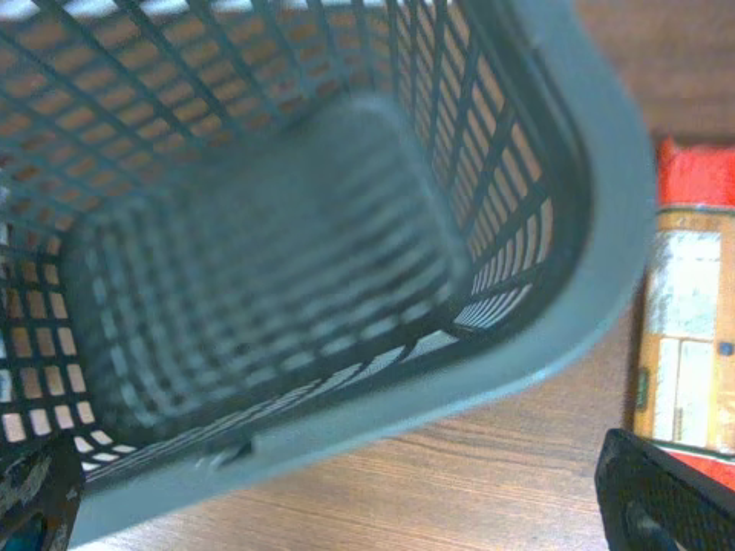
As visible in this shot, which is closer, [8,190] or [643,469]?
[643,469]

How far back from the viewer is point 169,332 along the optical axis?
450 millimetres

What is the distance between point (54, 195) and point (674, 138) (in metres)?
0.539

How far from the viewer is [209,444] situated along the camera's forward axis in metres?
0.176

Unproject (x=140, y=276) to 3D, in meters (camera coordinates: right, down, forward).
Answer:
(-0.217, 0.001, 0.463)

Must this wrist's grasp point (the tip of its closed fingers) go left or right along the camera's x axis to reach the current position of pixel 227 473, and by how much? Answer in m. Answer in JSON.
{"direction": "left", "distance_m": 0.043}

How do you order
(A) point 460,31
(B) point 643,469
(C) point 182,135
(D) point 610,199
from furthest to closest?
(C) point 182,135, (A) point 460,31, (D) point 610,199, (B) point 643,469

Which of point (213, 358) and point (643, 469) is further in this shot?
point (213, 358)

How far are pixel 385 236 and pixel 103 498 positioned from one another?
0.302m

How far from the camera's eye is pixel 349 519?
424 millimetres

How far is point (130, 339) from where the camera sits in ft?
1.497

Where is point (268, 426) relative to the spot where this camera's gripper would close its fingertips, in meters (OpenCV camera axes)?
(-0.029, 0.017, 0.075)

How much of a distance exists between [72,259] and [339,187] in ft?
0.886

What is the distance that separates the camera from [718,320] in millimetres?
377

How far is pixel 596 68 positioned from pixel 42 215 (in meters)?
0.457

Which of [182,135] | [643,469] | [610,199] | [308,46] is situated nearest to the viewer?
[643,469]

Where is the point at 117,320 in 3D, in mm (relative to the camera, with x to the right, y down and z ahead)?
(-239, 43, 461)

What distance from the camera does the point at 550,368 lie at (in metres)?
0.155

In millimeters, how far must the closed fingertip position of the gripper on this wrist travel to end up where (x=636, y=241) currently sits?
116

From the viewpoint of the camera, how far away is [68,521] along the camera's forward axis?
8.3cm

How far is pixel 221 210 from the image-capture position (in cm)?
46.0

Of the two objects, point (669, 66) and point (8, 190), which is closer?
point (8, 190)

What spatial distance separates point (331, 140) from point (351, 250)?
0.105 m

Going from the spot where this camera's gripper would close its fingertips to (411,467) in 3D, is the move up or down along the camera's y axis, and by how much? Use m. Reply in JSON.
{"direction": "down", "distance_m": 0.128}

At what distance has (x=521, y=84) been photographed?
0.189 metres

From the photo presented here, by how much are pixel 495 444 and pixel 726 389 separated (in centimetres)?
17.1

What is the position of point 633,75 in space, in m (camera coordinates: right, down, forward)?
(0.233, -0.176, 0.444)
